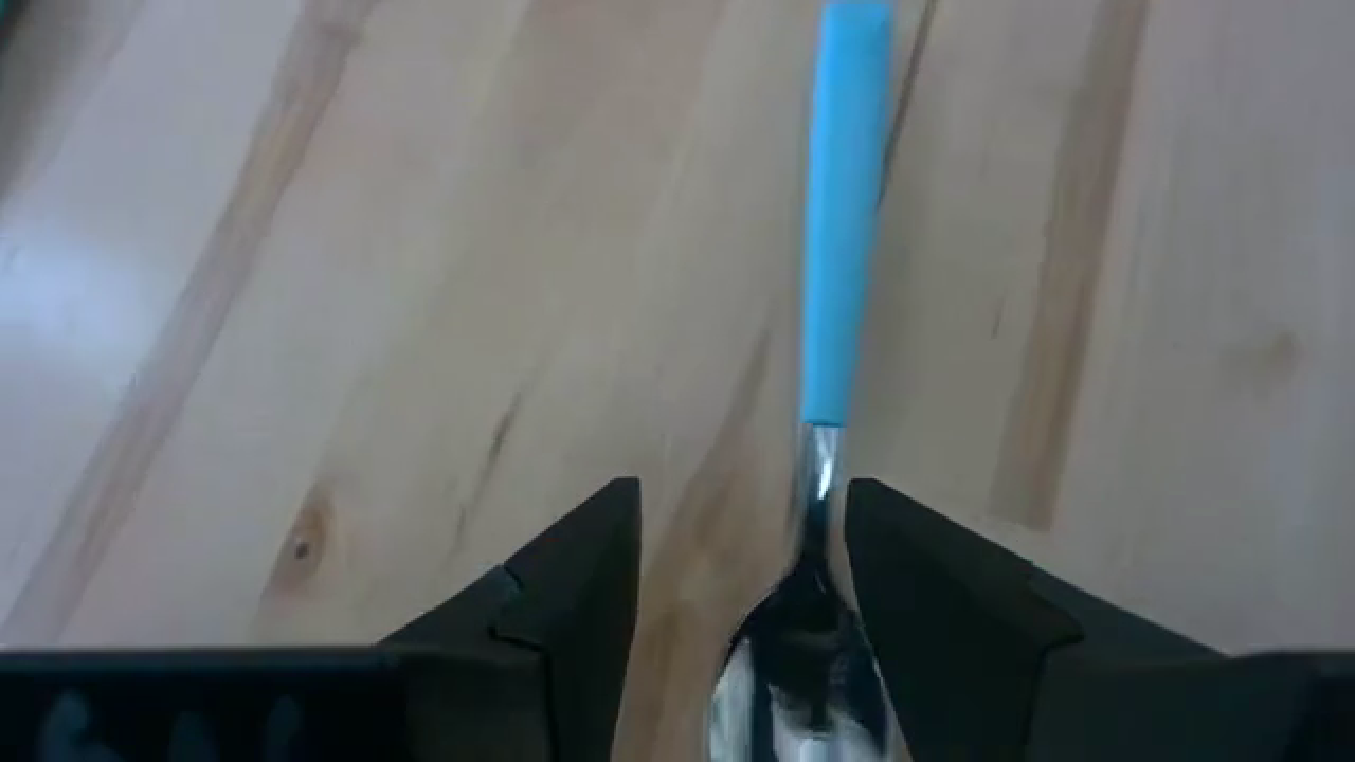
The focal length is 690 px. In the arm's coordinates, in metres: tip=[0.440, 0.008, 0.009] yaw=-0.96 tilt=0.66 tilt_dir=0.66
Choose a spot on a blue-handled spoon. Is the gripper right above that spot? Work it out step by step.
Blue-handled spoon: at (850, 233)
Where the gripper would land: (743, 517)
Offset right in the picture ~ 0.020 m
Offset up in the picture ~ 0.052 m
Picture right, in the arm's axes = (cos(yaw), sin(yaw)) = (cos(-0.96), sin(-0.96)) = (0.574, -0.819)
Picture up, in the arm's axes = (-sin(yaw), cos(yaw)) = (0.819, 0.574)
Move = offset right * picture right + offset up * picture up = 0.020 * (0.574, -0.819) + 0.052 * (0.819, 0.574) = (0.054, 0.013) m
Goal = tip + move = (0.440, 0.008) + (0.054, 0.013) = (0.494, 0.021) m
Distance to move = sqrt(0.054**2 + 0.013**2) = 0.056 m
Lined up (within 0.02 m)? 0.056 >= 0.02, so no
